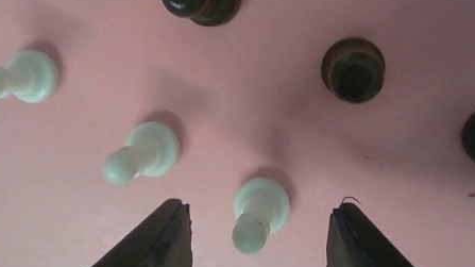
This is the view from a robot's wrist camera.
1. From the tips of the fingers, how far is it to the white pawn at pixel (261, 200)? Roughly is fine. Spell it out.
Two centimetres
